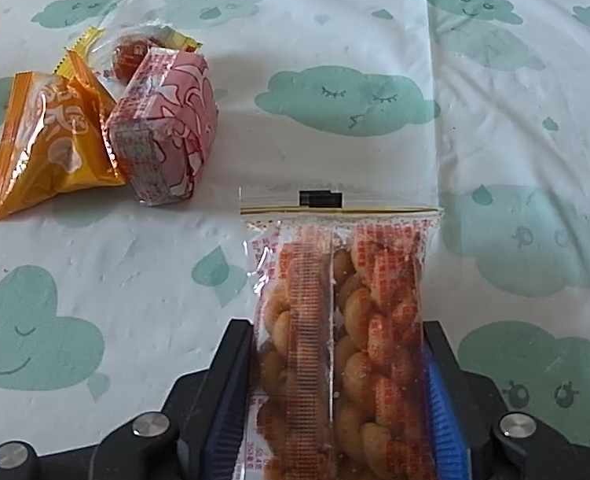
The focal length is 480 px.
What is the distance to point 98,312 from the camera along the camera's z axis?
0.14 metres

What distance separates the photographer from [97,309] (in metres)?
0.14

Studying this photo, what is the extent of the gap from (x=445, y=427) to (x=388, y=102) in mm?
138

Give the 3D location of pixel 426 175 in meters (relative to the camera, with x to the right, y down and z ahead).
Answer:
(0.046, -0.022, 0.164)

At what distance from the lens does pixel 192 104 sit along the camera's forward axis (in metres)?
0.15

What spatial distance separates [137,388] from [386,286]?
2.90 inches

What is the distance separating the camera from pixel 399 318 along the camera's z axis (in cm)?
11.0

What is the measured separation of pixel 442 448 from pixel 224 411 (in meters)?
0.04

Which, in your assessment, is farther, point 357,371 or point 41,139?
point 41,139

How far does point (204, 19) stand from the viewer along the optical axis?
0.769 feet

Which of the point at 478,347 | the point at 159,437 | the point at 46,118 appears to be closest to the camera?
the point at 159,437

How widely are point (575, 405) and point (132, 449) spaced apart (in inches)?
4.47

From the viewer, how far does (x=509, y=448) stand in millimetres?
69

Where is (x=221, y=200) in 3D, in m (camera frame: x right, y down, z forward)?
(-0.025, -0.013, 0.162)

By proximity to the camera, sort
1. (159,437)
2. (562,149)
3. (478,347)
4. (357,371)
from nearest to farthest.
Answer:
(159,437)
(357,371)
(478,347)
(562,149)

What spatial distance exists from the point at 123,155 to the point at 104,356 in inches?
2.40

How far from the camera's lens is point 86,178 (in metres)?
0.15

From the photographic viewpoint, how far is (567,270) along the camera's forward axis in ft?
0.46

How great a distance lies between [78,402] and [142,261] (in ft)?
0.16

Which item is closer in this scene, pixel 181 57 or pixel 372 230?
pixel 372 230

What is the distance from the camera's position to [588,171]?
0.16m

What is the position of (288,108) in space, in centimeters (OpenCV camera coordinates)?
(-0.3, -5.2, 18.8)

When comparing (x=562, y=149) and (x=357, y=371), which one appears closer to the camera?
(x=357, y=371)
